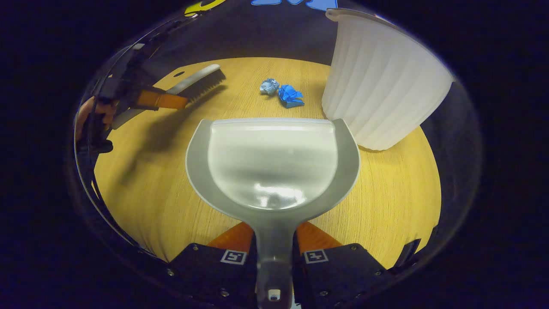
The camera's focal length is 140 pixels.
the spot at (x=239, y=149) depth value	0.18 meters
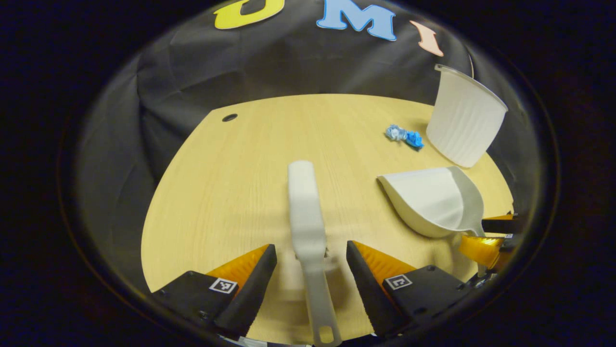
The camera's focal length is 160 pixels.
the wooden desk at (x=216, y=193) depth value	0.24 meters
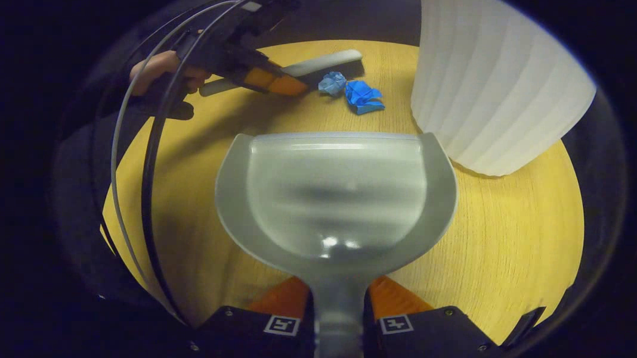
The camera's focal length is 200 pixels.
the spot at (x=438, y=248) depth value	0.13 meters
